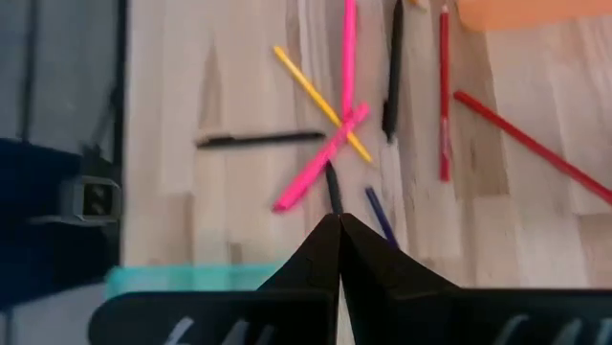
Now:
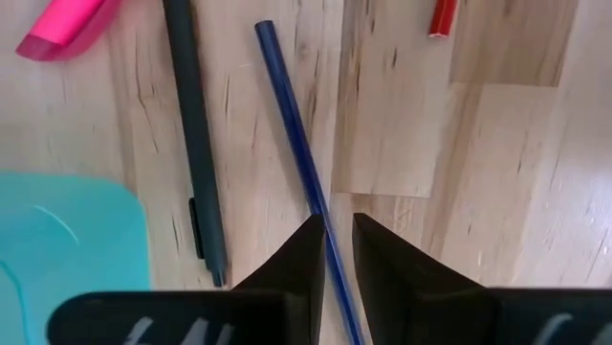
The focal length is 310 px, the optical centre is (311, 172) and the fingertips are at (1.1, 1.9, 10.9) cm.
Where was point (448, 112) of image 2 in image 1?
[459, 213]
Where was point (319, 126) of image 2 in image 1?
[399, 228]
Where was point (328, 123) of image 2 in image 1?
[403, 227]
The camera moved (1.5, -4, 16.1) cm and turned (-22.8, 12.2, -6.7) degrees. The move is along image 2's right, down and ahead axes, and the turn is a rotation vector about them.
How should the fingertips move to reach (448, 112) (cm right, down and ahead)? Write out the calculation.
Match in image 1: (459, 213)
Lens distortion: small
Without the rotation = (459, 213) rotated by (22.8, -12.2, 6.7) degrees = (387, 101)
Disparity in x = 387 - 448 = -61 px
Pixels from centre = 387 - 311 = 76 px
Depth = (focal length * move right - pixels from centre * move ahead) / disparity = (310 * 1.5 - 76 * 16.1) / (-61) = (465 - 1223.6) / (-61) = -758.6 / (-61) = 12.4 cm
Right of the camera = (x - centre x) * depth / focal length = (448 - 311) * 12.4 / 310 = 5.5 cm
Down from the camera = (y - centre y) * depth / focal length = (112 - 172) * 12.4 / 310 = -2.4 cm
From the fingertips = (right, down, depth) - fingertips = (5.5, -2.4, 12.4) - (1.1, 1.9, 10.9) = (4.4, -4.3, 1.5) cm
Is that point where the fingertips would close? no
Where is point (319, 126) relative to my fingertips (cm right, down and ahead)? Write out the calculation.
Match in image 1: (399, 228)
Lens distortion: small, but the shift is too small to rely on once the turn is undone
Depth by eye ≈ 13.3 cm
Right of the camera = (x - centre x) * depth / focal length = (319 - 311) * 13.3 / 310 = 0.3 cm
Down from the camera = (y - centre y) * depth / focal length = (126 - 172) * 13.3 / 310 = -2.0 cm
From the fingertips = (right, down, depth) - fingertips = (0.3, -2.0, 13.3) - (1.1, 1.9, 10.9) = (-0.8, -3.9, 2.4) cm
Is that point where the fingertips would close? no
